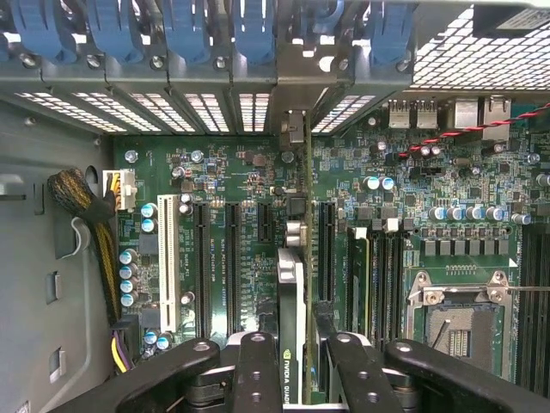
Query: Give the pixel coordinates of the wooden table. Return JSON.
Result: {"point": null}
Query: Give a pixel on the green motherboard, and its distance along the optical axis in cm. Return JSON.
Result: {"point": [223, 180], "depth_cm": 22}
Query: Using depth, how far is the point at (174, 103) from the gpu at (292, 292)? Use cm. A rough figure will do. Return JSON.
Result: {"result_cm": 10}
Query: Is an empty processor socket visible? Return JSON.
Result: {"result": true}
